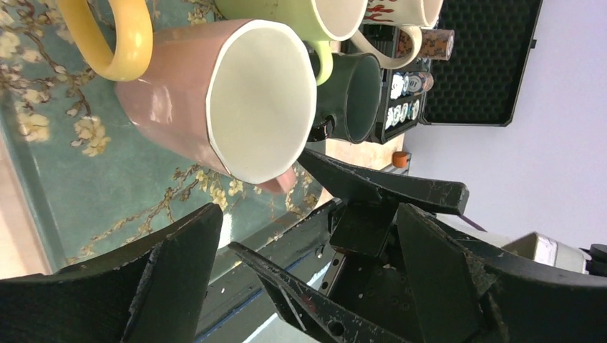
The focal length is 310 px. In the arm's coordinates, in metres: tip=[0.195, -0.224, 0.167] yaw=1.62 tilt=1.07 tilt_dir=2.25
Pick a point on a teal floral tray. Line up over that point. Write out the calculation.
Teal floral tray: at (110, 187)
Going straight down, the gripper lands at: (144, 161)
Error right in the image ≈ -0.026 m
Error up in the image ≈ -0.014 m
Image right, in the arm's axes = (cos(yaw), sin(yaw)) = (cos(1.62), sin(1.62)) = (-0.049, 0.999)
Image up, in the arm's axes = (-sin(yaw), cos(yaw)) = (-0.999, -0.049)
Move = error right × image right + error up × image up = -0.026 × (-0.049, 0.999) + (-0.014) × (-0.999, -0.049) = (0.015, -0.025) m
New position = tip + move = (0.195, -0.224) + (0.015, -0.025) = (0.210, -0.249) m
Length of the move = √(0.015² + (-0.025)²) = 0.029 m
Lined up before the move (within 0.02 m)? 0.029 ≥ 0.02, so no
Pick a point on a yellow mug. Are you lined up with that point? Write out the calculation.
Yellow mug: at (119, 66)
Going straight down, the gripper lands at: (144, 161)
Error right in the image ≈ -0.048 m
Error up in the image ≈ 0.066 m
Image right, in the arm's axes = (cos(yaw), sin(yaw)) = (cos(1.62), sin(1.62)) = (-0.049, 0.999)
Image up, in the arm's axes = (-sin(yaw), cos(yaw)) = (-0.999, -0.049)
Move = error right × image right + error up × image up = -0.048 × (-0.049, 0.999) + 0.066 × (-0.999, -0.049) = (-0.064, -0.051) m
New position = tip + move = (0.195, -0.224) + (-0.064, -0.051) = (0.131, -0.275) m
Length of the move = √((-0.064)² + (-0.051)²) = 0.082 m
Lined up (within 0.02 m)? 0.082 ≥ 0.02, so no
